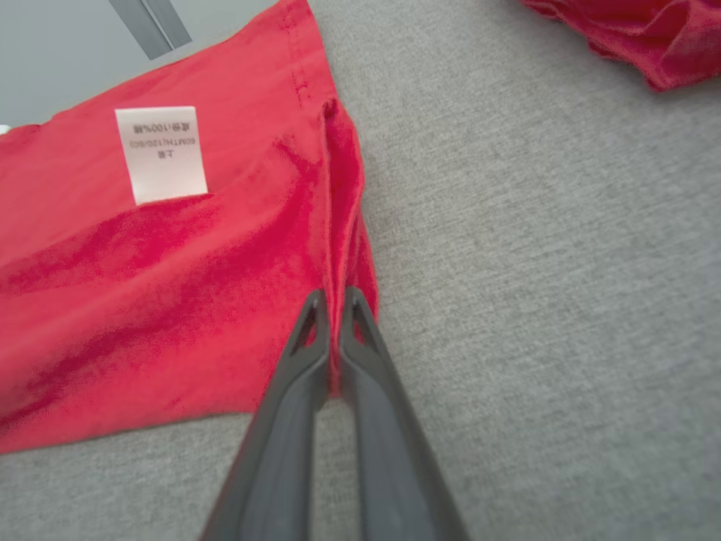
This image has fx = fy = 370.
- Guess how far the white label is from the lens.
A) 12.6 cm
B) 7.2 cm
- A
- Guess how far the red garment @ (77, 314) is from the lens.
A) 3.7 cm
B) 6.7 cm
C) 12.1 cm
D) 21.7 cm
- C
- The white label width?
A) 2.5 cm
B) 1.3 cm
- A
